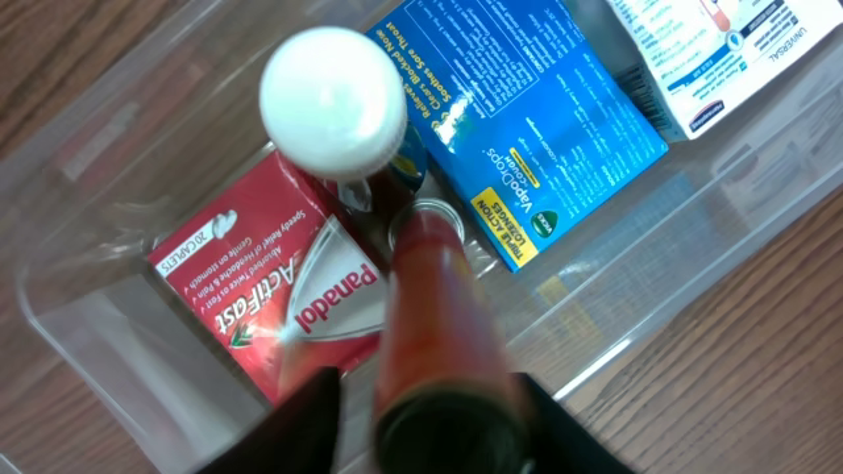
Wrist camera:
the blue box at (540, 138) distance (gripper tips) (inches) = 4.3
